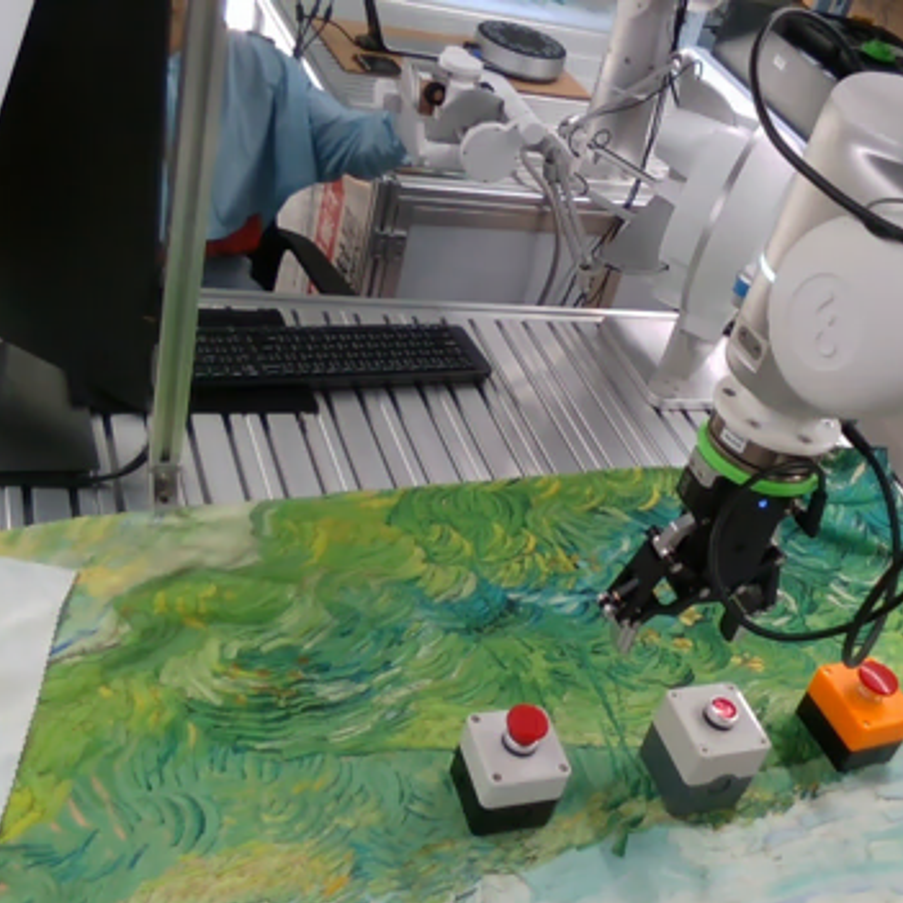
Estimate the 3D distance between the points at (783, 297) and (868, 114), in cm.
14.4
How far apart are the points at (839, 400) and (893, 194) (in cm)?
13.7
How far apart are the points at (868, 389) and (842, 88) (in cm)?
21.5
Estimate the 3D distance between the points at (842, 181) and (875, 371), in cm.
17.2
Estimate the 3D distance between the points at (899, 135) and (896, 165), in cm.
1.8
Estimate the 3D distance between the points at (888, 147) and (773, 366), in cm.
15.7
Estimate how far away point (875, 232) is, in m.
0.534
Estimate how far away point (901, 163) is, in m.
0.625
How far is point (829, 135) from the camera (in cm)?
67.3
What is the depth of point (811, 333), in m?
0.561
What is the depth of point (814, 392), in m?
0.571
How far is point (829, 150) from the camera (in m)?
0.672
